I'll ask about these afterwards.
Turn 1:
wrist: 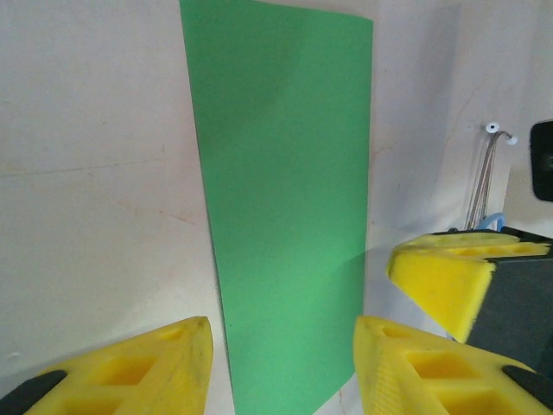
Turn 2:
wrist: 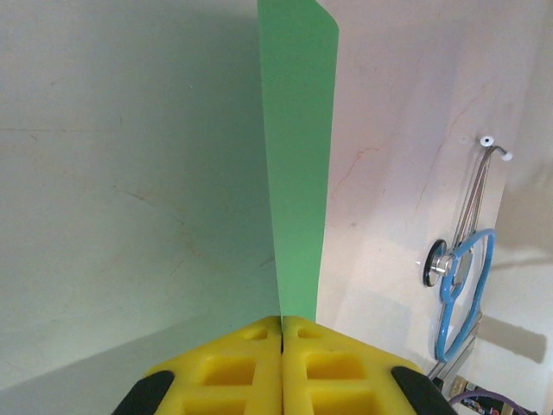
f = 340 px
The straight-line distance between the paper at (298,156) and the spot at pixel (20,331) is 11.0 cm.
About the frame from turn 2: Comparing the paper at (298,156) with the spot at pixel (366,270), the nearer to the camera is the paper at (298,156).
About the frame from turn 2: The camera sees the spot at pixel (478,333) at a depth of 60.9 cm.
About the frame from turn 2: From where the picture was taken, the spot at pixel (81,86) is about 8.3 cm away.
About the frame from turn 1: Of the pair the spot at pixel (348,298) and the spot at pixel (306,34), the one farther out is the spot at pixel (348,298).
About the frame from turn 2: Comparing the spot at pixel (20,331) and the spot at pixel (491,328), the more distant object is the spot at pixel (491,328).
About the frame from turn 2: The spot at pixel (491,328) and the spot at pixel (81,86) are 71.0 cm apart.
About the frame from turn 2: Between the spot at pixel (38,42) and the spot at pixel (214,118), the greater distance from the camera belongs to the spot at pixel (214,118).
